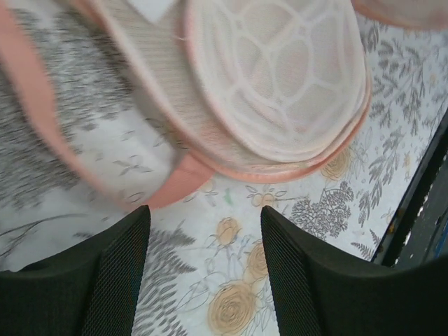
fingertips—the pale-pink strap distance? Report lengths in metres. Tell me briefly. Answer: approx 0.118 m
